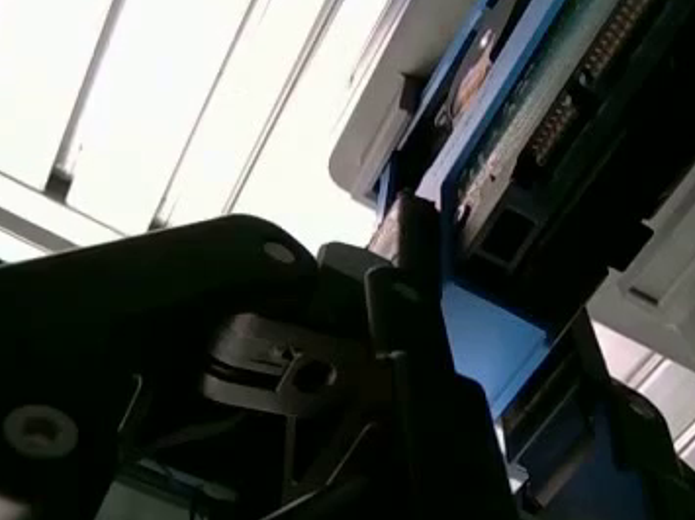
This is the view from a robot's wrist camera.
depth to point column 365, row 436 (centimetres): 8.9
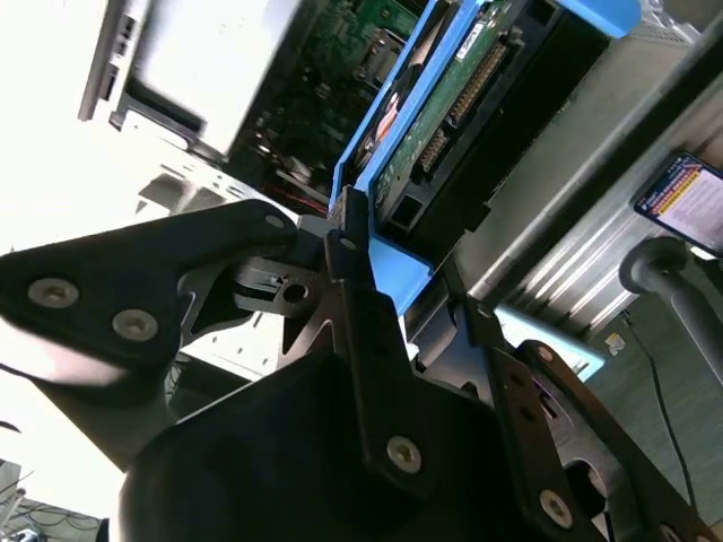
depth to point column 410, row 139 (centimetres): 14.1
